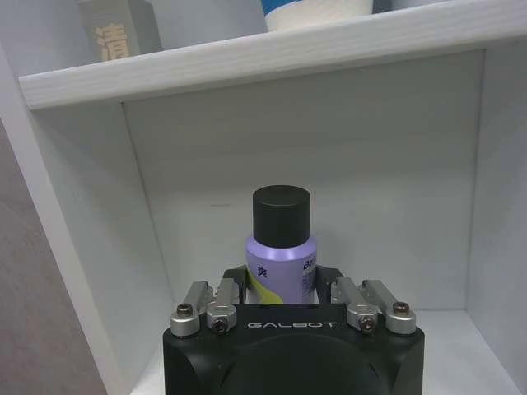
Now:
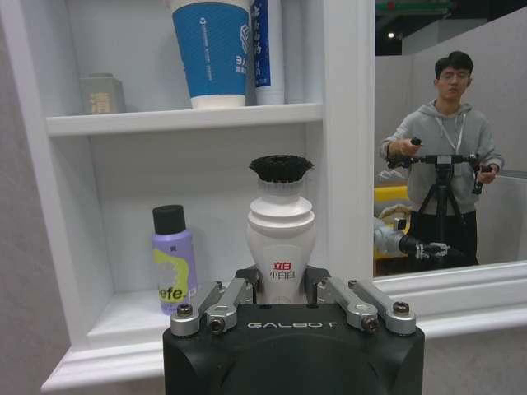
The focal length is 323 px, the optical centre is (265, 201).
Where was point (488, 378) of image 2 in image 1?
out of view
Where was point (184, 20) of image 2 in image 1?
out of view
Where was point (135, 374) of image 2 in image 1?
out of view
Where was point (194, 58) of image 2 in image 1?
out of view
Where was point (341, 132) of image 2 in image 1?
out of view
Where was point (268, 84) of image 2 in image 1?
out of view
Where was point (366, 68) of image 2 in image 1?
out of view
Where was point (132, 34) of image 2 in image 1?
out of view
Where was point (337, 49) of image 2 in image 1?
out of view
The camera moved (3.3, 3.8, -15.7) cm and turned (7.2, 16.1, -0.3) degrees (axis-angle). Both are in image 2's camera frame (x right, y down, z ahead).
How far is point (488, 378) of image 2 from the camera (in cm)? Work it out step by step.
In image 1: out of view, so can't triangulate
Depth ≈ 48.6 cm
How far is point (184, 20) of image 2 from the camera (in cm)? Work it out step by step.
In image 1: out of view, so can't triangulate
Depth ≈ 26.7 cm
